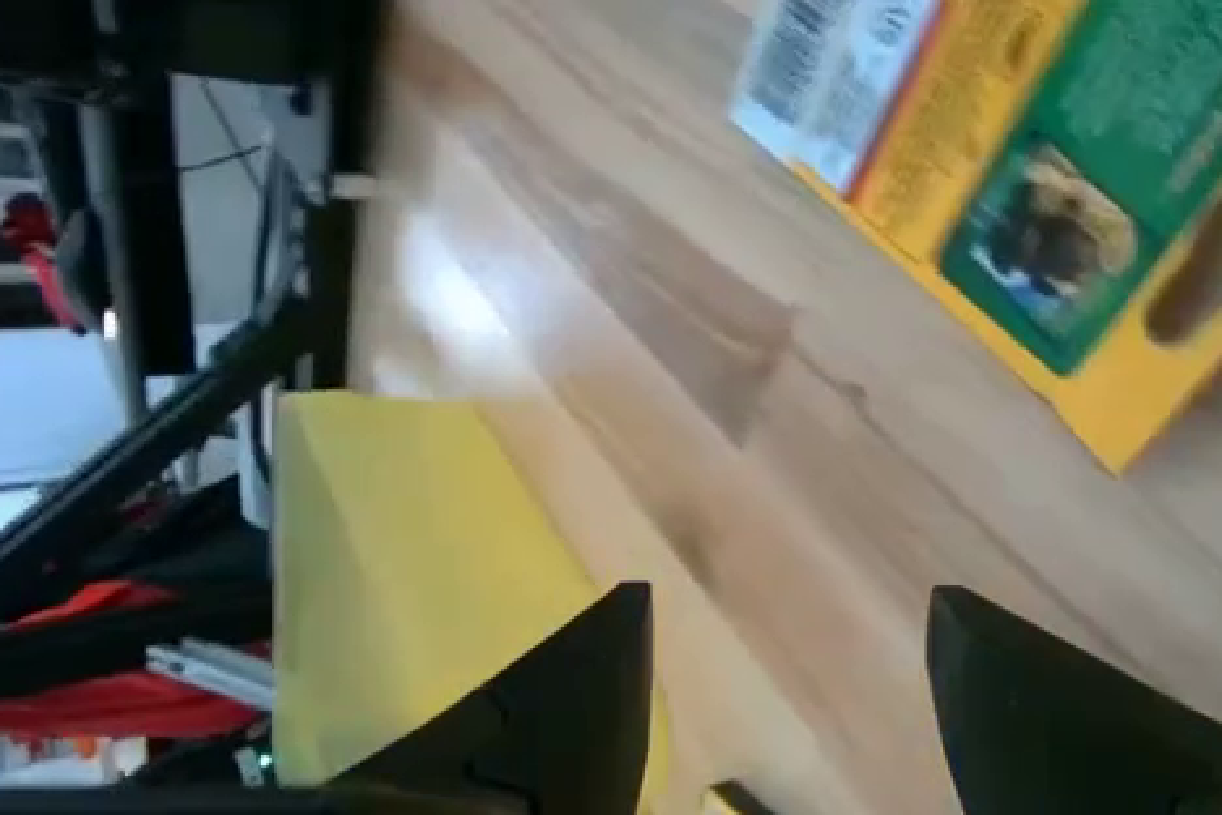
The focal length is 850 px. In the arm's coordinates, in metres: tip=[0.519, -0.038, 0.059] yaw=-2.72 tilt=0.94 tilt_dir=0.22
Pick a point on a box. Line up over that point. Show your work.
Box: pixel (1100, 155)
Going straight down, the gripper lands at: (1070, 533)
Gap right in the picture ≈ 0.006 m
Gap up in the picture ≈ 0.061 m
Picture right, in the arm's axes = (cos(yaw), sin(yaw)) = (cos(-2.72), sin(-2.72)) = (-0.912, -0.409)
Picture up, in the arm's axes = (-sin(yaw), cos(yaw)) = (0.409, -0.912)
Move = gap right * picture right + gap up * picture up = 0.006 * (-0.912, -0.409) + 0.061 * (0.409, -0.912) = (0.019, -0.058) m
New position = tip + move = (0.519, -0.038) + (0.019, -0.058) = (0.538, -0.096) m
Distance to move = sqrt(0.019^2 + (-0.058)^2) = 0.061 m
Lined up before the move (within 0.02 m)? 0.061 >= 0.02, so no
